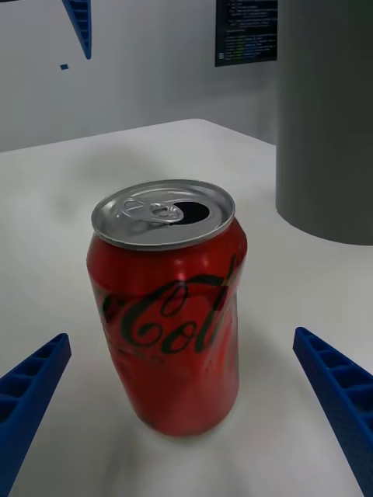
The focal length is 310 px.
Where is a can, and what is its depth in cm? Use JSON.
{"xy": [166, 303], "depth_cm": 10.5}
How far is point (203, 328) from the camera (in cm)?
11.7
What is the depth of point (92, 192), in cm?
45.4
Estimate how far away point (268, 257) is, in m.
0.302
